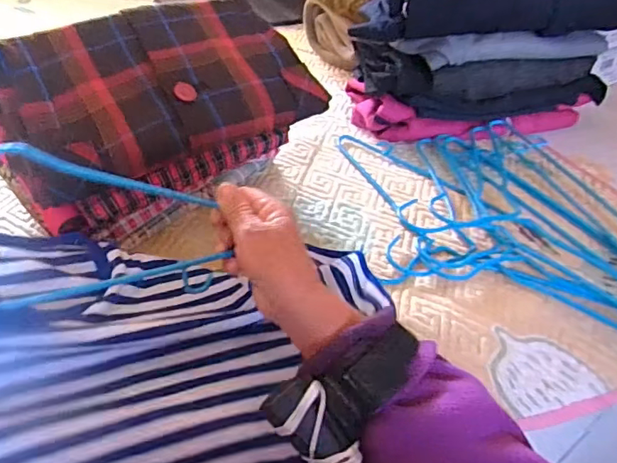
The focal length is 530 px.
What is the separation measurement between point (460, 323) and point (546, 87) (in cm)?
45.6

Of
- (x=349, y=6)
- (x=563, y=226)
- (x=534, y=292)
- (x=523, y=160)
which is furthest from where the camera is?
(x=349, y=6)

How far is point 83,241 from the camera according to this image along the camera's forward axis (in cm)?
45.0

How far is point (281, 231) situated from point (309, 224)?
0.721 feet

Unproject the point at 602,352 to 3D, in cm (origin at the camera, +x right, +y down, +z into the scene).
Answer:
(26.3, 11.0, 55.7)

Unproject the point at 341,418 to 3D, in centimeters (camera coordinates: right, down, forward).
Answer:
(1.8, 12.0, 35.9)

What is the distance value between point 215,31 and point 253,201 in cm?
22.5

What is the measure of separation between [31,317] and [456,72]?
1.999 feet

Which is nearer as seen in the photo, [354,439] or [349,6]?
[354,439]

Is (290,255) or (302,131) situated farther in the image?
(302,131)

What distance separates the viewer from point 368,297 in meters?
0.493

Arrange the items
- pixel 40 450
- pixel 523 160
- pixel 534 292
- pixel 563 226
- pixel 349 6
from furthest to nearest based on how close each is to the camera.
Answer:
pixel 349 6, pixel 523 160, pixel 563 226, pixel 534 292, pixel 40 450

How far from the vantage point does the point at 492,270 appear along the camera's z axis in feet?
1.917

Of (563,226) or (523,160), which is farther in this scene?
(523,160)

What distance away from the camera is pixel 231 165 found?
51.8 cm

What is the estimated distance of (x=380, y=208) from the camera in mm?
657

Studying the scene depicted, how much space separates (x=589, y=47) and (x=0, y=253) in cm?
80.3

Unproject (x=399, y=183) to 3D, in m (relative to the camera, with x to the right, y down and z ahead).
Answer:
(0.108, -0.063, 0.704)

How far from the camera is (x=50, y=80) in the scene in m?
0.429

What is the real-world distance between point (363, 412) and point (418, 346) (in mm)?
58

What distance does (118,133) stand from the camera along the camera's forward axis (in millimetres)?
436

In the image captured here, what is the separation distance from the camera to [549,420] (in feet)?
1.695

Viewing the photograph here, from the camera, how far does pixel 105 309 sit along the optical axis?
406mm
